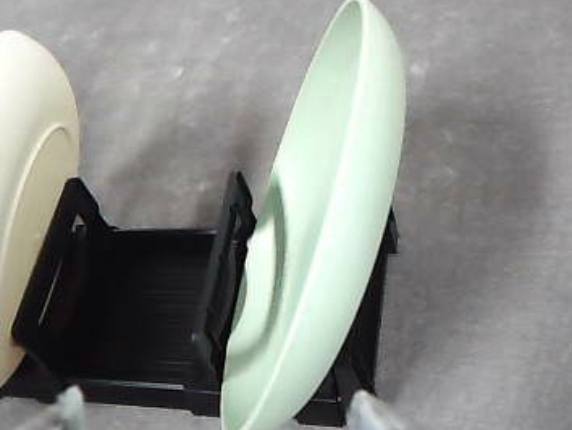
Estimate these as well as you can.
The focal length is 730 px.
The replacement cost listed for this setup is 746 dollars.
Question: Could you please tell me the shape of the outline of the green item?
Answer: Round, seen at an angle

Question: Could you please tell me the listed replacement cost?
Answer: 746 dollars

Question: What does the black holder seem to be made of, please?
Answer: Plastic, it seems

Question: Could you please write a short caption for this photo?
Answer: Two pastel dishes stand upright in a black rack on a grey surface.

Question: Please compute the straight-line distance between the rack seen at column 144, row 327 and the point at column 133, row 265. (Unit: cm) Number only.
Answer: 4.9

